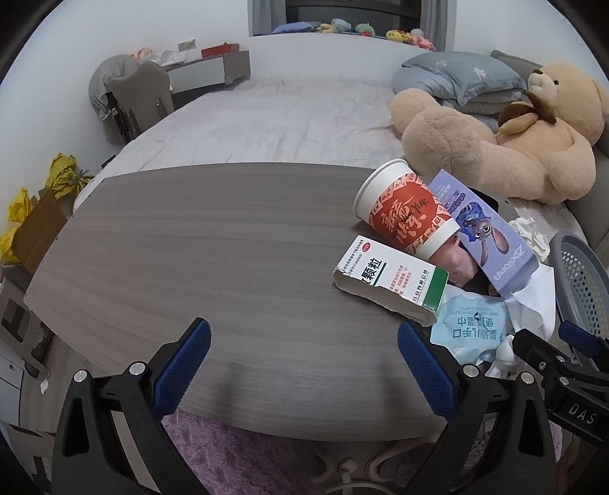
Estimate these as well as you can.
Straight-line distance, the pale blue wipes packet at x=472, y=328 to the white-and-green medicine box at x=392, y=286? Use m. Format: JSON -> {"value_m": 0.074}
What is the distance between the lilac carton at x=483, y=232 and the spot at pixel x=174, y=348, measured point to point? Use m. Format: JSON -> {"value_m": 0.225}
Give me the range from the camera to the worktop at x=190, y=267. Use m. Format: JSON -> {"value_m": 0.200}
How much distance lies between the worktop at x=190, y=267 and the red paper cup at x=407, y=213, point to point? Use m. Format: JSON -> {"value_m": 0.194}
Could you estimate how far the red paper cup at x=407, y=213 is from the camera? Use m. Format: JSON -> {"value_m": 0.170}
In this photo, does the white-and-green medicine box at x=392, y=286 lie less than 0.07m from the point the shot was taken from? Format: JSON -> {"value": false}
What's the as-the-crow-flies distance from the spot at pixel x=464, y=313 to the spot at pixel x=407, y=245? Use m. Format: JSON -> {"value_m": 0.073}
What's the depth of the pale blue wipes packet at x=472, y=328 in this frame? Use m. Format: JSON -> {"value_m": 0.134}
